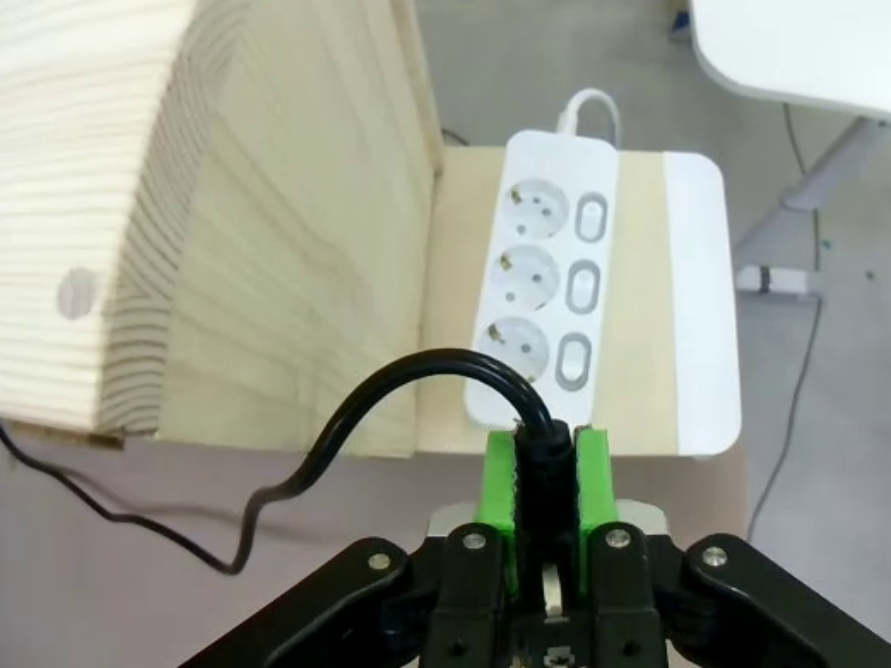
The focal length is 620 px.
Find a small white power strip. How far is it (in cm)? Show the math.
Location: (546, 269)
Edges: (485, 270), (607, 284)
Apparent span = sqrt((607 - 485)^2 + (284 - 270)^2) = 123 px
True span: about 6.9 cm
Distance from the camera = focal length * true span / apparent span = 620 * 6.9 / 123 = 34.8 cm
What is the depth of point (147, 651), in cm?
35.0
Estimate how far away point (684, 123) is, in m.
1.553
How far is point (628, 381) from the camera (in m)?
0.368
